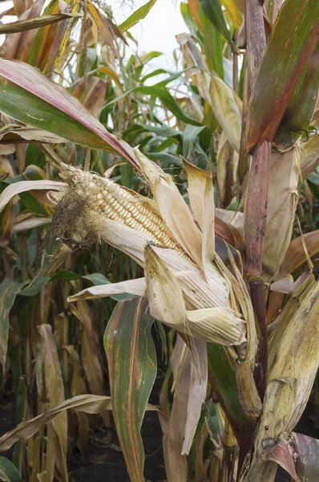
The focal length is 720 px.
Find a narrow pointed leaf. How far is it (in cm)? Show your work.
Pixel: (195, 394)
Opposite edges: (187, 454), (203, 341)
Size in pixels = sqrt((203 - 187)^2 + (454 - 341)^2) = 114 px
Physical size ≈ 10.9 cm
Depth = focal length * physical size / size in pixels = 720 * 10.9 / 114 = 68.8 cm
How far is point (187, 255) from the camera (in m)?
0.70
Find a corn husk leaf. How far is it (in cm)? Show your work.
Pixel: (280, 209)
Opposite edges: (268, 278), (289, 149)
Size in pixels = sqrt((289 - 268)^2 + (278 - 149)^2) = 131 px
Physical size ≈ 13.1 cm
Depth = focal length * physical size / size in pixels = 720 * 13.1 / 131 = 72.0 cm
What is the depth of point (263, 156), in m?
0.70
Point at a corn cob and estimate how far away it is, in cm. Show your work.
Pixel: (121, 205)
Opposite edges: (63, 168), (187, 256)
Size in pixels = sqrt((187 - 63)^2 + (256 - 168)^2) = 152 px
Physical size ≈ 14.3 cm
Depth = focal length * physical size / size in pixels = 720 * 14.3 / 152 = 67.7 cm
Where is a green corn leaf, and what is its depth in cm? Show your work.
Pixel: (224, 384)
Opposite edges: (212, 344), (239, 432)
Size in pixels = sqrt((239 - 212)^2 + (432 - 344)^2) = 92 px
Physical size ≈ 10.2 cm
Depth = focal length * physical size / size in pixels = 720 * 10.2 / 92 = 79.8 cm
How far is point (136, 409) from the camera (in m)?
0.71
